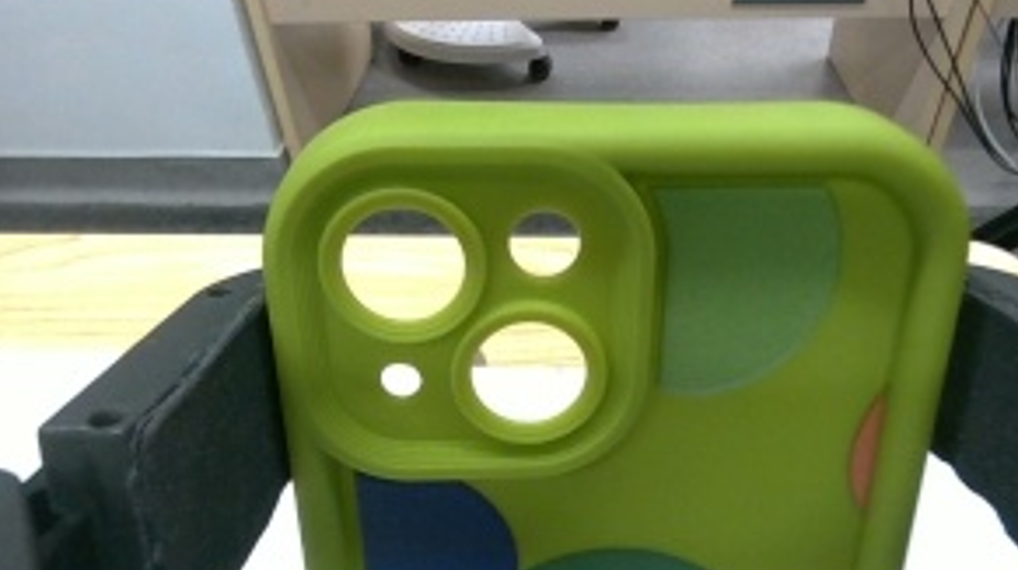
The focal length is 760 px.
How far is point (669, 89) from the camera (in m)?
1.778
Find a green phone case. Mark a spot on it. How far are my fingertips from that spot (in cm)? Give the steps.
Where the fingertips would meet: at (611, 298), depth ≈ 11.2 cm
Green phone case: at (617, 414), depth ≈ 8.3 cm
Forward = object depth − fingertip depth = 8.3 − 11.2 = -2.9 cm
Right of the fingertips ≈ -0.2 cm
Down from the fingertips ≈ 1.1 cm
Total distance = √(forward² + right² + down²) = √((-2.9)² + (-0.2)² + 1.1²) = 3.1 cm
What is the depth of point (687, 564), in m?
0.091
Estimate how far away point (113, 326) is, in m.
0.306
